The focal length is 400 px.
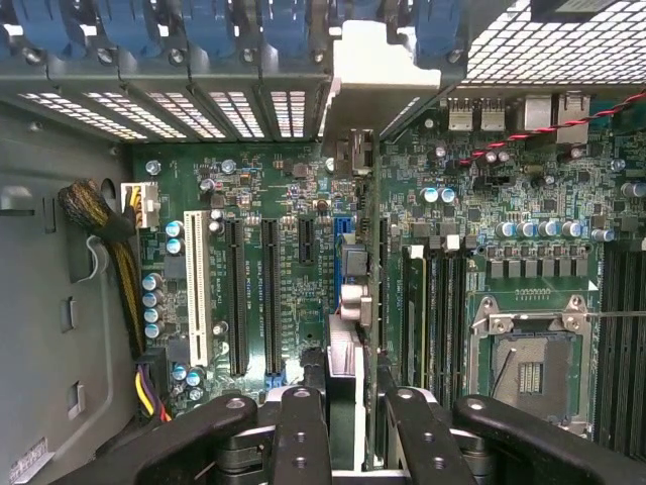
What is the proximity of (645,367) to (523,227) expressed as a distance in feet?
0.401

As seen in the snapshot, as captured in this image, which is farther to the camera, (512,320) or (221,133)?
(512,320)

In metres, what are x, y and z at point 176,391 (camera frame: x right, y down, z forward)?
(-0.082, 0.081, 0.222)

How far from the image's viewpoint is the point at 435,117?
22.0cm

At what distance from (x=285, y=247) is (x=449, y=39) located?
5.72 inches

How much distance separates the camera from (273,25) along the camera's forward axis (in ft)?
0.339

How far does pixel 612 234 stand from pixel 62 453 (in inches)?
11.83

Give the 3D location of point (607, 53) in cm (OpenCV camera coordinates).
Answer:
(11.1, -7.5, 15.3)

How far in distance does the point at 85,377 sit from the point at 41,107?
0.385 feet

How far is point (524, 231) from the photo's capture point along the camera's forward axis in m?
0.227

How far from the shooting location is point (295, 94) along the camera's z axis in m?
0.135

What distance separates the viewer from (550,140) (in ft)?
0.676

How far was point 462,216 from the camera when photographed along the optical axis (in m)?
0.233

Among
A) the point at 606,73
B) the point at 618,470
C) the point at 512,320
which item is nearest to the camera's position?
the point at 618,470

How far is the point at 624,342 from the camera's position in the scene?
24.0cm

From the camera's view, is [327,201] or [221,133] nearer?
[221,133]

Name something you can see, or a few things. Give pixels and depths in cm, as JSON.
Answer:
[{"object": "blue slot clips", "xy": [288, 24], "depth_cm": 10.3}, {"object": "motherboard", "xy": [253, 202], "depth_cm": 22.6}]

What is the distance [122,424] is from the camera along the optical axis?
0.211 meters
